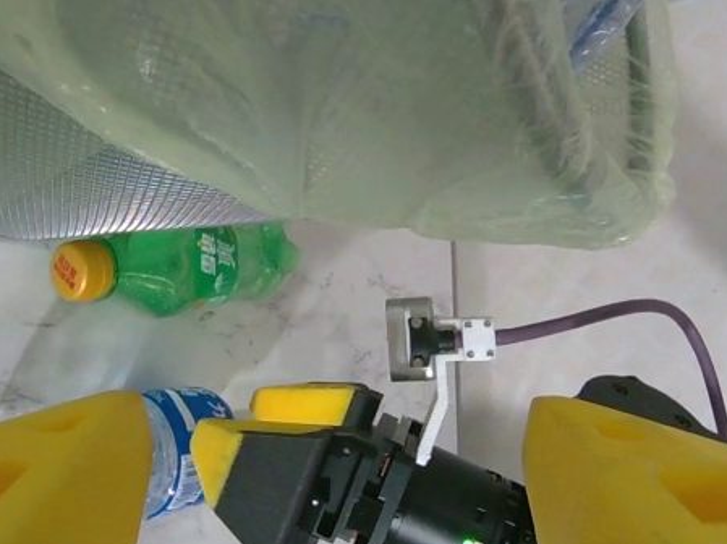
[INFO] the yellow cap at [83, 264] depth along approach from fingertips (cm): 18.5
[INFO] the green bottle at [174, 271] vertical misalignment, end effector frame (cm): 11.4 down
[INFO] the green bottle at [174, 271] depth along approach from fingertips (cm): 21.4
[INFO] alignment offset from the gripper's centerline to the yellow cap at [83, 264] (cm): 12.3 left, 9.2 down
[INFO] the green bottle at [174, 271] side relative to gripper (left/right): left
